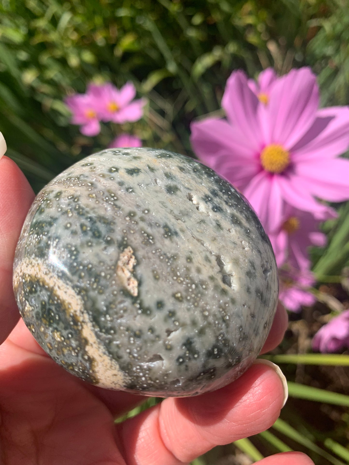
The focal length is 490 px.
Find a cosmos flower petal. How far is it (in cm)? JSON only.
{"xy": [292, 107], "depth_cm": 17.8}
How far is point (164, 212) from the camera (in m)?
0.144
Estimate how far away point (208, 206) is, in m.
0.149
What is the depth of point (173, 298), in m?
0.138
